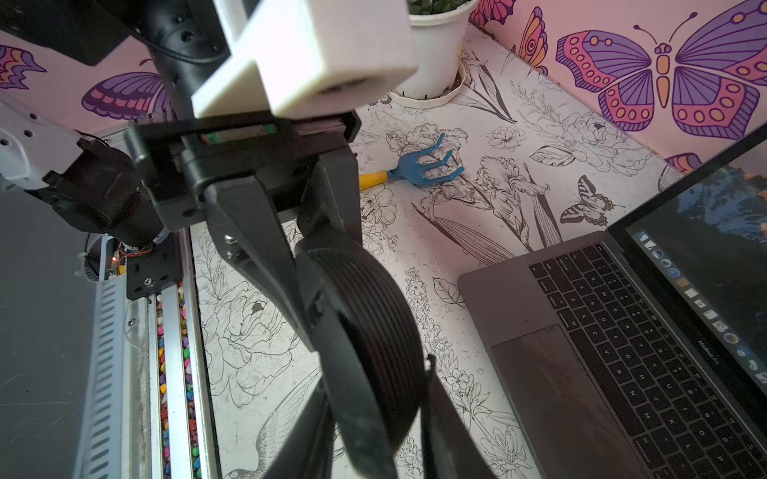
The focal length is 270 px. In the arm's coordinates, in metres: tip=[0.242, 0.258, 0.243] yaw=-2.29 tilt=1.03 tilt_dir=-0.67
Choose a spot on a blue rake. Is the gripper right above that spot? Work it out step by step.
Blue rake: pixel (420, 167)
Going straight down, the gripper lands at: (378, 388)
Offset right in the image ≈ 0.049 m
Offset up in the image ≈ 0.316 m
Image right, in the arm's axes = (cos(yaw), sin(yaw)) = (cos(-2.29), sin(-2.29)) = (-0.659, -0.752)
Image up, in the arm's axes = (-sin(yaw), cos(yaw)) = (0.752, -0.659)
Move = offset right × image right + offset up × image up = 0.049 × (-0.659, -0.752) + 0.316 × (0.752, -0.659) = (0.205, -0.245) m
Goal = tip + move = (0.242, 0.258) + (0.205, -0.245) = (0.447, 0.013) m
Distance to move = √(0.205² + (-0.245)²) = 0.319 m
Lined up (within 0.02 m)? 0.319 ≥ 0.02, so no
